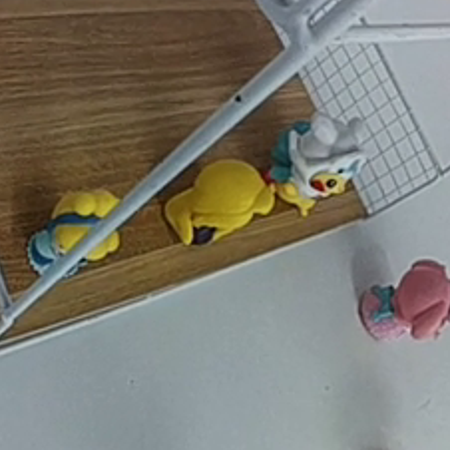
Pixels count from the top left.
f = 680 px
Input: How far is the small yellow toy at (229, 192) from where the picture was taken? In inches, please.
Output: 13.1 inches
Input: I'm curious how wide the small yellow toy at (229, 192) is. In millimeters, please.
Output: 34 millimeters
